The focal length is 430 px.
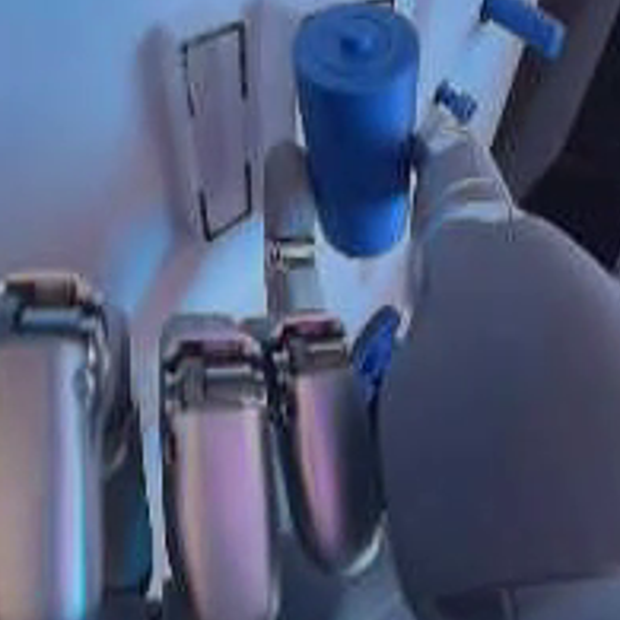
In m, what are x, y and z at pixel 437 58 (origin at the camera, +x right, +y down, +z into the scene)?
(0.059, -0.097, 0.184)

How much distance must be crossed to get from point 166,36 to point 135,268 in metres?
0.060

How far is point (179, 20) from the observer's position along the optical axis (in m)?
0.098

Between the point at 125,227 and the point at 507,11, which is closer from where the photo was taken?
the point at 125,227

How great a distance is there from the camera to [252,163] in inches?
5.68

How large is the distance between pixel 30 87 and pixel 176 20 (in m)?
0.039

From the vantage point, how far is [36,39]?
7.7 centimetres

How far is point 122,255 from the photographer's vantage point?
12.7 cm

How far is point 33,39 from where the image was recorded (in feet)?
0.252

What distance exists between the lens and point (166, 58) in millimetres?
102

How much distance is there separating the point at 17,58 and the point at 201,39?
0.048m

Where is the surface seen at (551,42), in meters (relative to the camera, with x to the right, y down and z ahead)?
(0.115, -0.104, 0.167)

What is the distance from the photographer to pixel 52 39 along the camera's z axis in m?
0.080

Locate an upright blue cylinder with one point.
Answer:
(360,112)

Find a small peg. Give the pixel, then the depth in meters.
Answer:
[523, 17], 0.170 meters

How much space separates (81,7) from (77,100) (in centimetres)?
1.8

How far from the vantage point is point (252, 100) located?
0.129m
